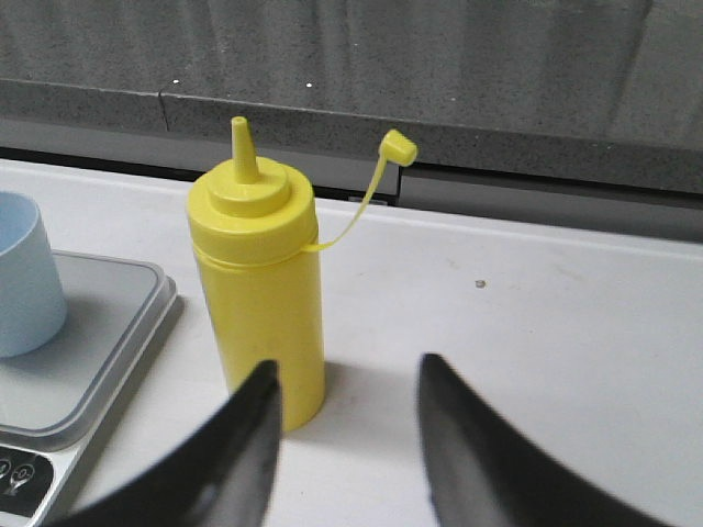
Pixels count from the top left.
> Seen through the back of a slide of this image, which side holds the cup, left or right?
Right
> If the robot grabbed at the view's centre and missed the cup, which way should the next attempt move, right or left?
Left
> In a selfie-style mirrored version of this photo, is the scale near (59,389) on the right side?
Yes
